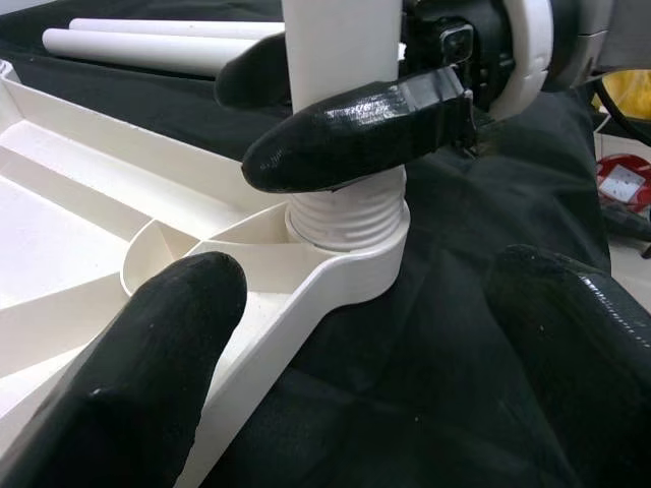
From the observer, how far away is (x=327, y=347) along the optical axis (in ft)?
0.579

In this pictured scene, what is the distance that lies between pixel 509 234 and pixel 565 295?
0.536ft

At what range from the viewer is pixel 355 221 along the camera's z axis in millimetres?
154

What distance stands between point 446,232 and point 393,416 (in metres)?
0.107

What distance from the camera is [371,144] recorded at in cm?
11.3

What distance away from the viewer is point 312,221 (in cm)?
15.7

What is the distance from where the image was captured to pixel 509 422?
15.4 cm

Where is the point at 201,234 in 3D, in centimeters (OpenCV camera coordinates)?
(-6.6, -0.3, 20.9)

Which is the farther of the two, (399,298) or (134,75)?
(134,75)

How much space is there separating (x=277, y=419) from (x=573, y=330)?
118 mm

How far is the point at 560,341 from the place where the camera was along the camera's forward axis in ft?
0.235

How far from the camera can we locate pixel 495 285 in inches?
3.80

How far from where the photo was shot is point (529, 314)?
0.082 metres

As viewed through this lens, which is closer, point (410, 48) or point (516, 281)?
point (516, 281)

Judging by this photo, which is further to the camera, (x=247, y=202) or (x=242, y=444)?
(x=247, y=202)

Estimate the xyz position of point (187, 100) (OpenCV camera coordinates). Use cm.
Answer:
(-11.9, -11.4, 33.8)

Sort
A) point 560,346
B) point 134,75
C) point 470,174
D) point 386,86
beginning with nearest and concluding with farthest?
1. point 560,346
2. point 386,86
3. point 470,174
4. point 134,75

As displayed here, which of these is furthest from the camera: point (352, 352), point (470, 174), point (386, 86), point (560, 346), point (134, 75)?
point (134, 75)

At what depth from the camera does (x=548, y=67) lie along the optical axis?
0.148 m

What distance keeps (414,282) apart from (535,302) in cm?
12.1

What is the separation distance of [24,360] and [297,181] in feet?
0.419

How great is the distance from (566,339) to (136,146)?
0.800 ft

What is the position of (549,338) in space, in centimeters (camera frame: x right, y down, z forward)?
(3.9, 1.8, 7.5)
